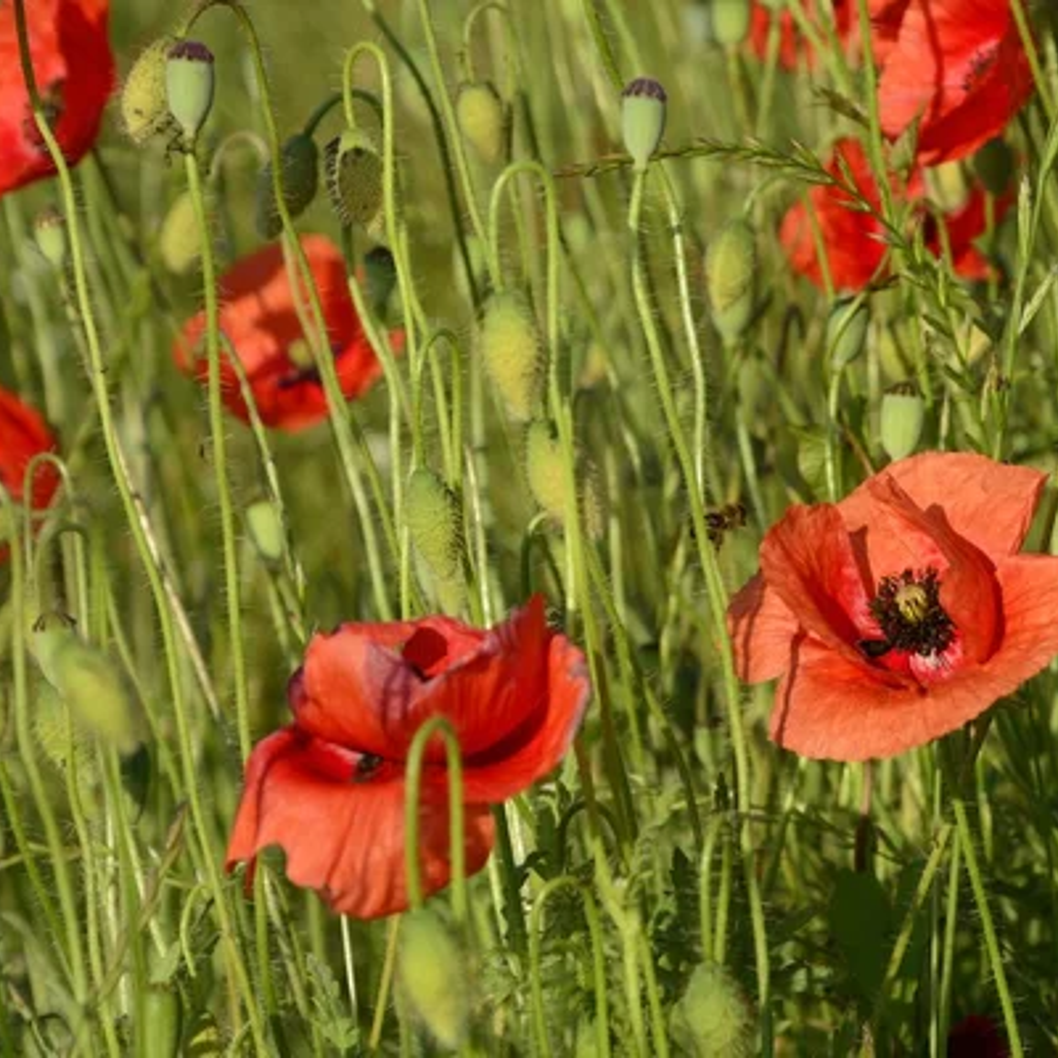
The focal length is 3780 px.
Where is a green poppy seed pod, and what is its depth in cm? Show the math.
Position in the image: (437, 538)
Edge pixels: (419, 466), (456, 614)
Span in pixels = sqrt((456 - 419)**2 + (614 - 466)**2) = 153 px
True span ~ 2.5 cm
Distance from the camera = focal length * true span / span in pixels = 3780 * 2.5 / 153 = 61.8 cm
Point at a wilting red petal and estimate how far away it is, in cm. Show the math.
Position in the image: (345, 826)
Edge pixels: (244, 792), (480, 868)
Span in pixels = sqrt((480 - 244)**2 + (868 - 792)**2) = 248 px
True span ~ 3.7 cm
Distance from the camera = focal length * true span / span in pixels = 3780 * 3.7 / 248 = 56.4 cm
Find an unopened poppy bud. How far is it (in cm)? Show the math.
Position in the image: (435, 977)
Edge pixels: (419, 908), (453, 1048)
Span in pixels = sqrt((453 - 419)**2 + (1048 - 908)**2) = 144 px
True span ~ 2.0 cm
Distance from the camera = focal length * true span / span in pixels = 3780 * 2.0 / 144 = 52.5 cm
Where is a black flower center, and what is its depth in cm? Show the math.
Position in the image: (911, 617)
Edge pixels: (903, 651), (924, 569)
Span in pixels = sqrt((924 - 903)**2 + (651 - 569)**2) = 85 px
True span ~ 1.5 cm
Distance from the camera = focal length * true span / span in pixels = 3780 * 1.5 / 85 = 66.7 cm
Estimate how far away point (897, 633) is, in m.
0.654
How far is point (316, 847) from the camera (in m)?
0.569
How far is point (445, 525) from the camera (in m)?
0.610
